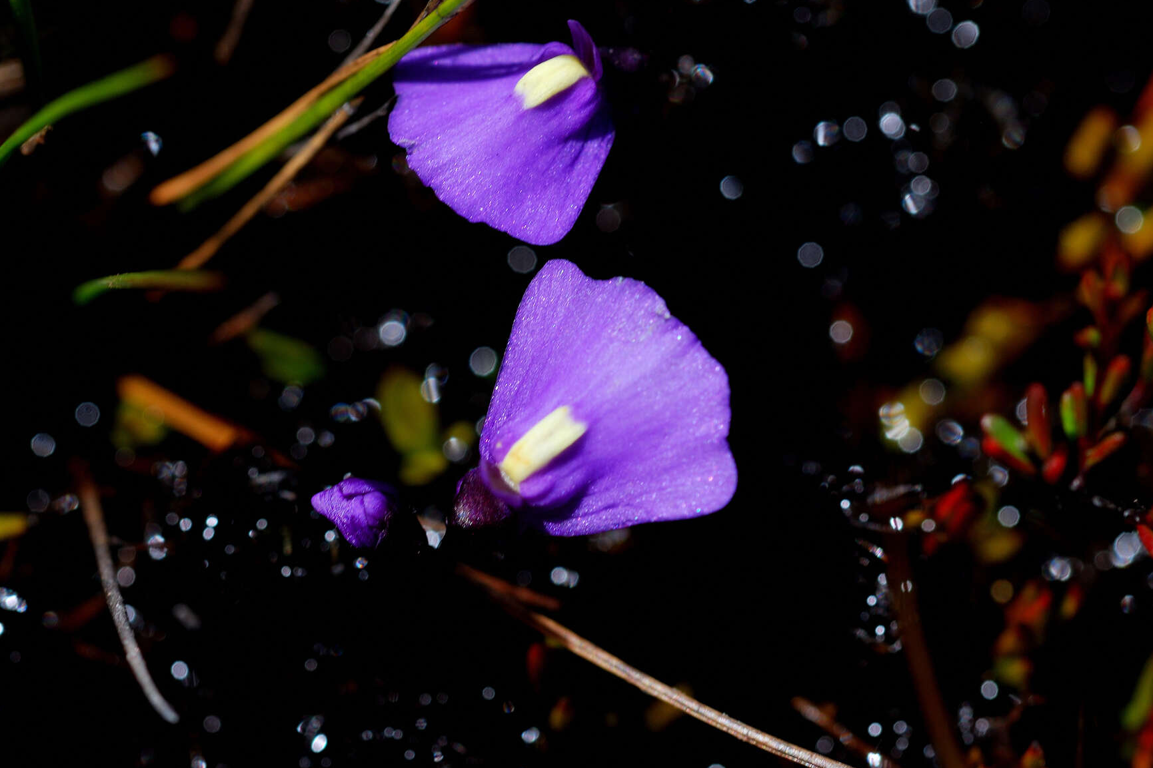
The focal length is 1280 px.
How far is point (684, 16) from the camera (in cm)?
9.5
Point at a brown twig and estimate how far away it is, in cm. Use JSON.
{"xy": [925, 671], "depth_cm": 8.6}
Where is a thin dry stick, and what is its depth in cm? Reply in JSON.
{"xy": [706, 712], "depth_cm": 7.6}
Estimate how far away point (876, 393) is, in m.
0.095
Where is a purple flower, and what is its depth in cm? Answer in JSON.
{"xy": [600, 413], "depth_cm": 7.1}
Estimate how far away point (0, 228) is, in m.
0.088
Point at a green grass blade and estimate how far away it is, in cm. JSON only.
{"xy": [80, 103], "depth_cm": 8.3}
